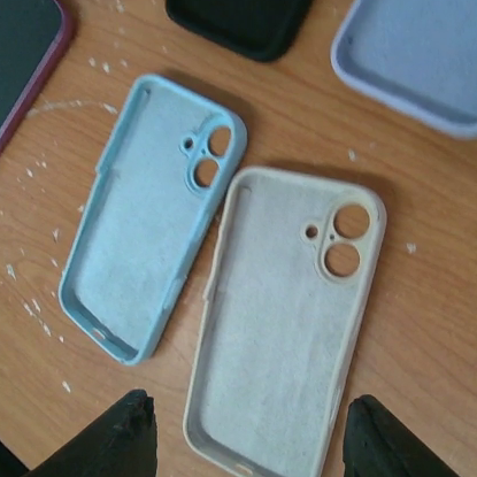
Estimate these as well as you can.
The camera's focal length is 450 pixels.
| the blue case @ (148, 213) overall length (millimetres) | 152 |
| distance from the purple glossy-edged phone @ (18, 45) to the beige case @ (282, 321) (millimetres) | 242 |
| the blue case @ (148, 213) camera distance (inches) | 9.9 |
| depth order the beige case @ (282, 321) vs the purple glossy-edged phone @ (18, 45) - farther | purple glossy-edged phone |
